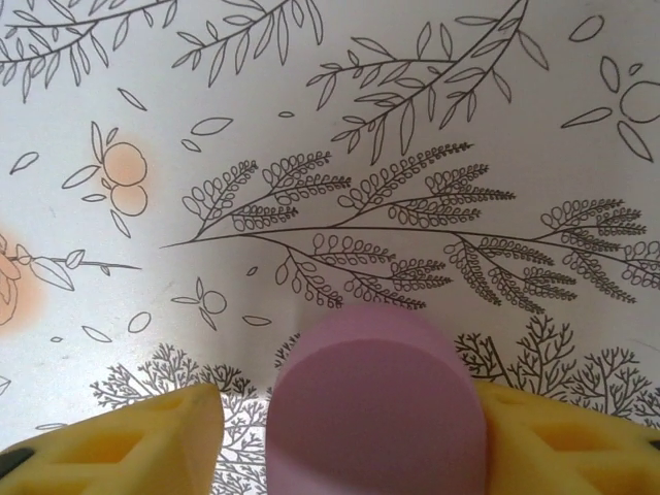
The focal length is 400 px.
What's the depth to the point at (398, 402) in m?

It's 0.069 m away.

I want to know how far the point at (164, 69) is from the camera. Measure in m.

It's 0.084 m away.

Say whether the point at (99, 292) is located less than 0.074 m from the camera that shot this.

no

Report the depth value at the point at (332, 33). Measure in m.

I'd say 0.079 m.

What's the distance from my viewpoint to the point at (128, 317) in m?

Maybe 0.098 m.

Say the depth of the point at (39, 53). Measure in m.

The point at (39, 53) sits about 0.086 m away.

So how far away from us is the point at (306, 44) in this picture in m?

Approximately 0.080 m.

